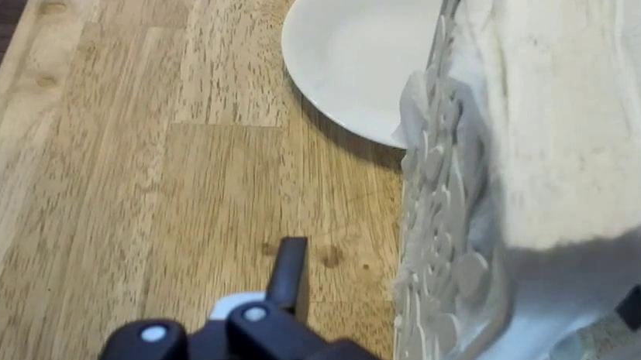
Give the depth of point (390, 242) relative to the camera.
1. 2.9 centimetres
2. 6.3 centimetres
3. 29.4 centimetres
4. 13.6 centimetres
3. 29.4 centimetres
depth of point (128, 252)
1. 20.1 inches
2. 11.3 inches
2. 11.3 inches
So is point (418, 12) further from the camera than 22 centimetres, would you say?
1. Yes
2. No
1. Yes
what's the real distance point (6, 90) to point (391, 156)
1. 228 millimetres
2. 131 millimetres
1. 228 millimetres
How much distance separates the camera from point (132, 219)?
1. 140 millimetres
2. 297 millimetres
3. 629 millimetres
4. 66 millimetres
2. 297 millimetres
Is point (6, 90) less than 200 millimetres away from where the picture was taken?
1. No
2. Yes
1. No
